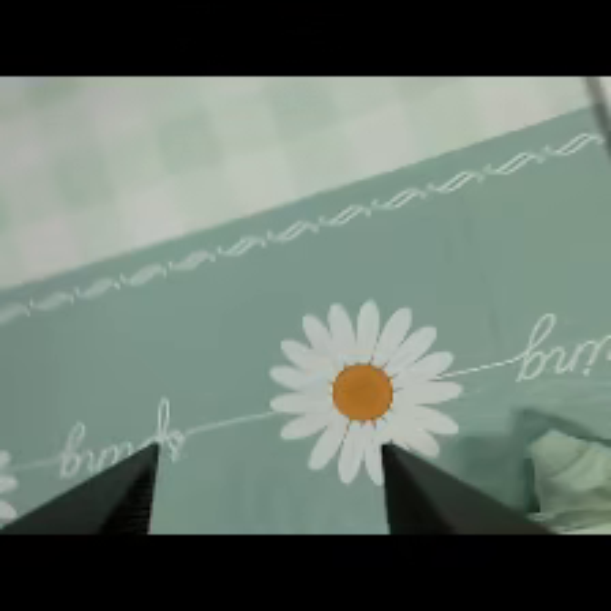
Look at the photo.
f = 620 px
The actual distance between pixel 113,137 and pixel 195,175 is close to 6.6 centimetres.
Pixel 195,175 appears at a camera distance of 42.3 centimetres.
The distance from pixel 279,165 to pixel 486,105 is 13.3 centimetres.
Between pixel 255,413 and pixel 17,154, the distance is 25.0 centimetres.
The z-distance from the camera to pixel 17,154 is 44.7 centimetres.
